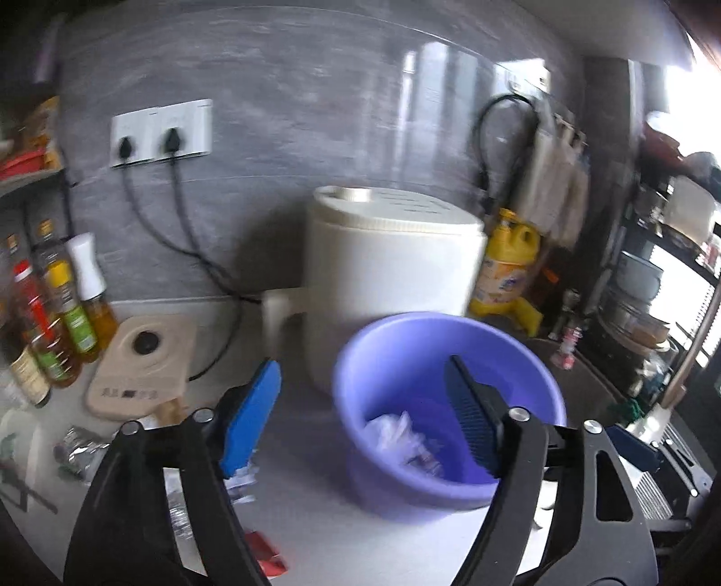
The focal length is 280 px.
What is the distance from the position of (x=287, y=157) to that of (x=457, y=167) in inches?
12.31

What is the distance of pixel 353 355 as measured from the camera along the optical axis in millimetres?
216

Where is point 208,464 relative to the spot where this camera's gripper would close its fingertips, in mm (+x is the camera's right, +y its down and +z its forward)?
(-38, 10, -78)

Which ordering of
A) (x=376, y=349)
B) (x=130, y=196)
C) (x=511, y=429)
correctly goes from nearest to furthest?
1. (x=511, y=429)
2. (x=376, y=349)
3. (x=130, y=196)

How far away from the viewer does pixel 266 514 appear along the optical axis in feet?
0.682

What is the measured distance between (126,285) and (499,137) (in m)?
0.785

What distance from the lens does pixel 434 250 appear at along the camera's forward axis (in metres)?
0.261

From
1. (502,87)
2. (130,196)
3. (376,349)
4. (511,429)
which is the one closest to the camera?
(511,429)

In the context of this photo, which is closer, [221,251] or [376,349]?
[376,349]

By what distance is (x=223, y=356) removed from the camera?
1.314ft

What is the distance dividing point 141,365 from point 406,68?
2.089 ft

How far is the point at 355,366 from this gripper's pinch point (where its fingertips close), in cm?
9.0

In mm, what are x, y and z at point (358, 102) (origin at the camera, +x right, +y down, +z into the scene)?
(-2, -297, 367)

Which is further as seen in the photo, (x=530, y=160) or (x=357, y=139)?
(x=530, y=160)

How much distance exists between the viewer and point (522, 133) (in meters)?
0.458

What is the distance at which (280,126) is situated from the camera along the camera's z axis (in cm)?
35.4

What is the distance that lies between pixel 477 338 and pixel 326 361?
0.178m

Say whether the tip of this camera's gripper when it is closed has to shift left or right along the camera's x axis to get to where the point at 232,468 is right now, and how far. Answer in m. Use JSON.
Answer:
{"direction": "left", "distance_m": 0.038}

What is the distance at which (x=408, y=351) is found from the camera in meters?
0.286

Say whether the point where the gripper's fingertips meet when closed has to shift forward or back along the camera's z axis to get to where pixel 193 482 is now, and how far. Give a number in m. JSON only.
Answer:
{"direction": "back", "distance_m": 0.085}

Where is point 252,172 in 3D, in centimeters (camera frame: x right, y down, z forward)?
(-16.6, -18.1, 37.7)

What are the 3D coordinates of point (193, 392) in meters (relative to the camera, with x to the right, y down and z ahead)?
(-0.238, 0.148, 0.326)

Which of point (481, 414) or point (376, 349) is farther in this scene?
point (376, 349)

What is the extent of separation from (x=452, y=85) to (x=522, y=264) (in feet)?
1.314

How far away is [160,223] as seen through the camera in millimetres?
361

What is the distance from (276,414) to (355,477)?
14.9 centimetres

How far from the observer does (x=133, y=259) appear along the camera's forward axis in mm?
369
